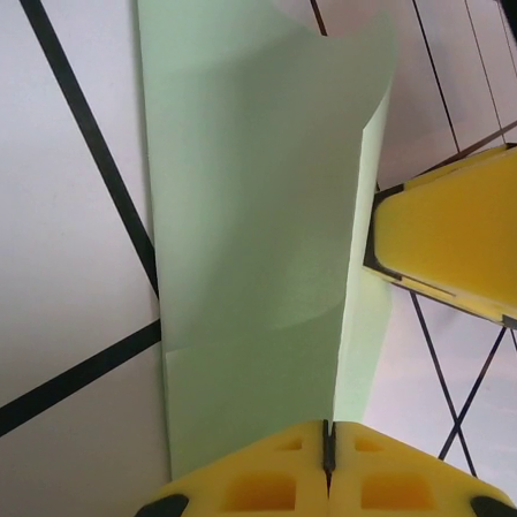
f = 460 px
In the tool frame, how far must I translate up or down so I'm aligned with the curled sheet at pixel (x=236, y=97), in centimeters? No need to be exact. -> It's 6 centimeters up in the gripper's frame.
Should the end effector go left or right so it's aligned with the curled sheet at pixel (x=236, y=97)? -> Left, as far as I can tell.
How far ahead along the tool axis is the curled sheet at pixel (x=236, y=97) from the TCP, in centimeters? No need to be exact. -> Approx. 6 centimeters.
